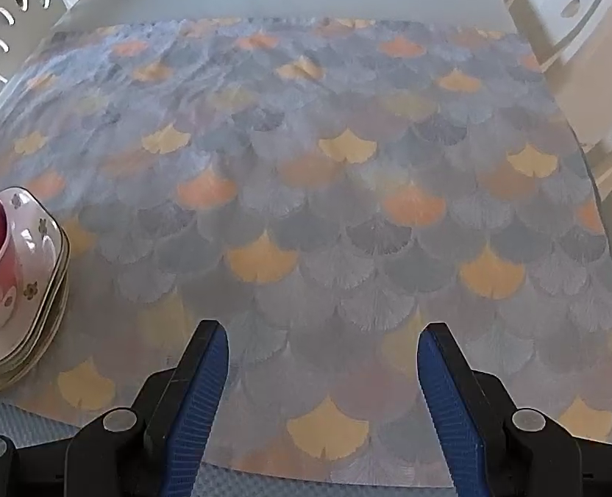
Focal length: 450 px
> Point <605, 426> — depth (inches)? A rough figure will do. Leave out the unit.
11
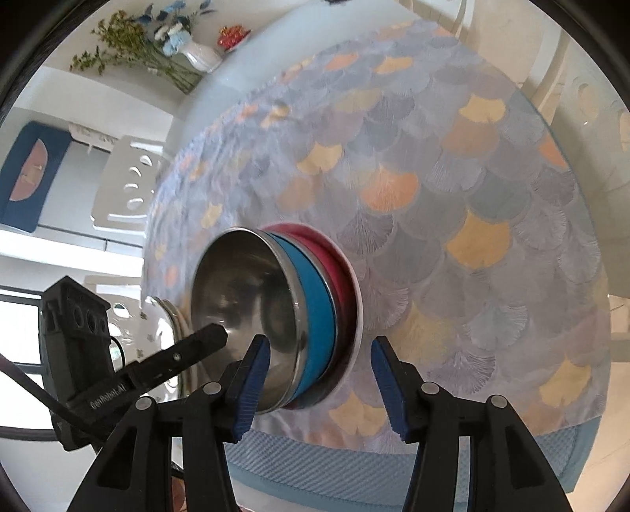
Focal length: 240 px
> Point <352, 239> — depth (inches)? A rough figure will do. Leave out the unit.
9
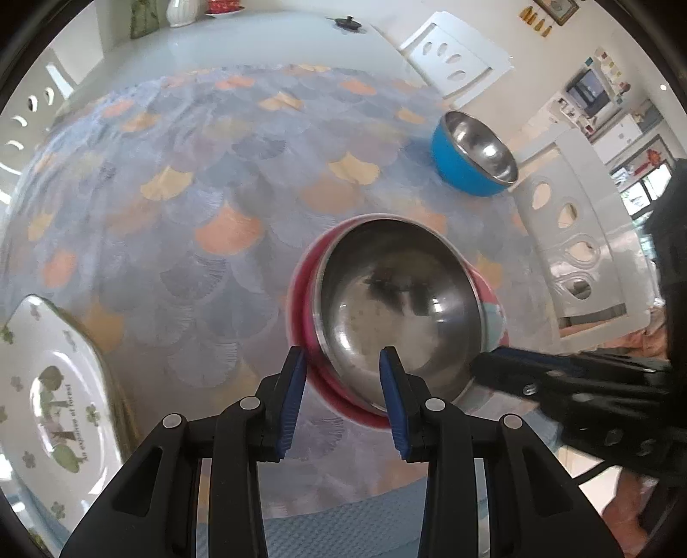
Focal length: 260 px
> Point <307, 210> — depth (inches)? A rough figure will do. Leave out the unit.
9
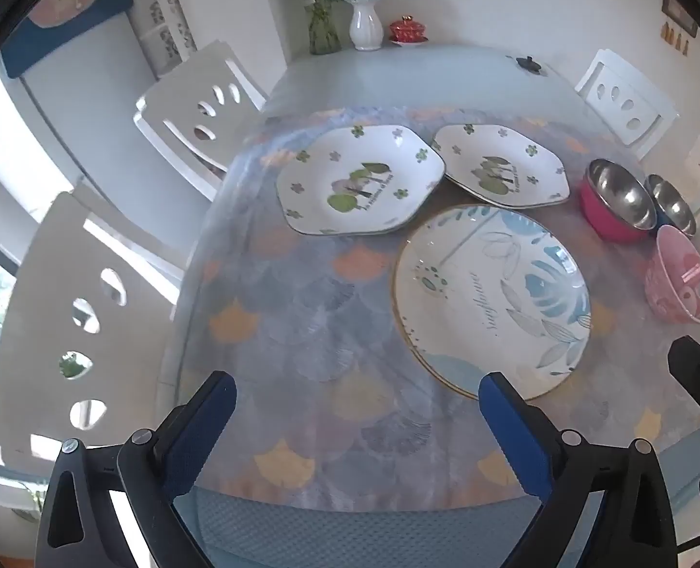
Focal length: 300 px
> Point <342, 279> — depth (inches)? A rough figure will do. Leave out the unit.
13
